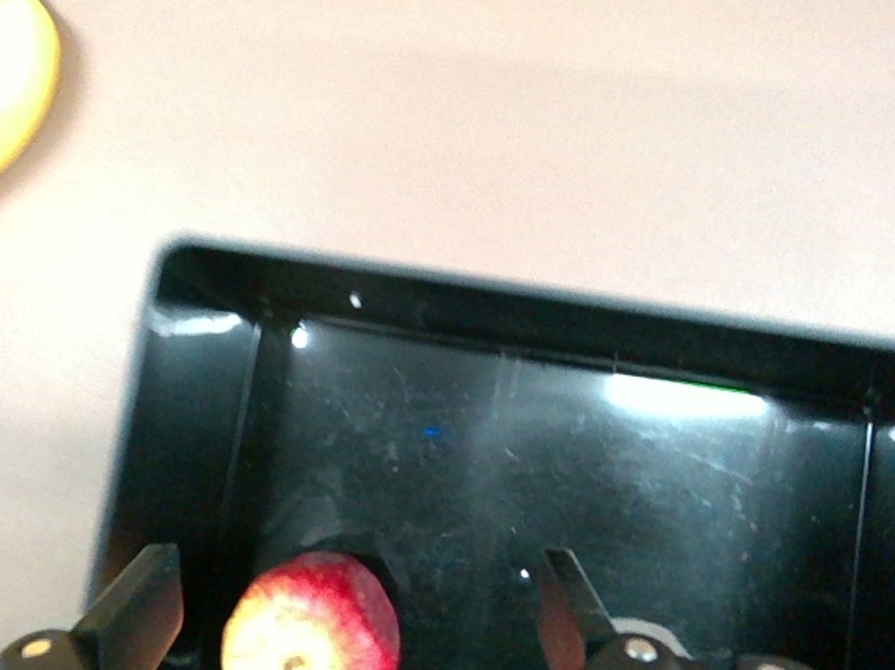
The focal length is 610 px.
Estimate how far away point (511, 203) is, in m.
0.306
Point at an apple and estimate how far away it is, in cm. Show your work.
Location: (310, 636)
Edges: (223, 637), (398, 637)
Apparent size = 398 - 223 = 175 px
Physical size ~ 6.8 cm
Distance = focal length * physical size / apparent size = 610 * 6.8 / 175 = 23.7 cm
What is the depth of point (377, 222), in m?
0.311
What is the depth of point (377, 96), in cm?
31.8
